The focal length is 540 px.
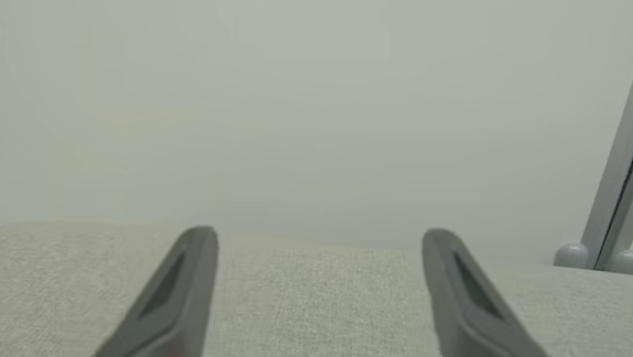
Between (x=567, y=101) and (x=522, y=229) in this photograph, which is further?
(x=522, y=229)

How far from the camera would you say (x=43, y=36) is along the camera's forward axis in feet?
2.243

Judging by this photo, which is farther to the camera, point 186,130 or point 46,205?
point 46,205

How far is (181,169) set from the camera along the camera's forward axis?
72.7cm

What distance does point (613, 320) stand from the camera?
1.097ft

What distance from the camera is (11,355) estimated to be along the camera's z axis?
28.5 centimetres

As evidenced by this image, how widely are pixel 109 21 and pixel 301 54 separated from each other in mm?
234

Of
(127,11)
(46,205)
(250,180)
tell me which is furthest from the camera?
(46,205)

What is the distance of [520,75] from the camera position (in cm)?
61.7

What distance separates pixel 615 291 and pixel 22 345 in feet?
1.273

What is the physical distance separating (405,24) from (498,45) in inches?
4.20

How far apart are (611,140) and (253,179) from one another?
0.444 m

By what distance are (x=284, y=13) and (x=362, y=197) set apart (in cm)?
24.6

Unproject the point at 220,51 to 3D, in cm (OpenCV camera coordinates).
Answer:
(-11.2, -15.0, 65.7)

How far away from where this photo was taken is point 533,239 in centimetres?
69.3

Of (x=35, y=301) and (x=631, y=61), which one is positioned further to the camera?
(x=631, y=61)

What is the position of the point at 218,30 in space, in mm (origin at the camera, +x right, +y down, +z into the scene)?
(-113, -172, 648)

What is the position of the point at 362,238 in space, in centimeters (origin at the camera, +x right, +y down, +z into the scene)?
(6.5, 8.3, 72.6)

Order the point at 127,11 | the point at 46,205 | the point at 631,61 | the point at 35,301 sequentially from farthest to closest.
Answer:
the point at 46,205, the point at 127,11, the point at 631,61, the point at 35,301

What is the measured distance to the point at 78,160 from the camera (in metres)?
0.745

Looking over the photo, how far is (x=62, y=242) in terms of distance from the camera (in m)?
0.415

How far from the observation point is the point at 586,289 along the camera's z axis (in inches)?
14.88

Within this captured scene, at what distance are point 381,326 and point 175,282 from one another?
0.244m
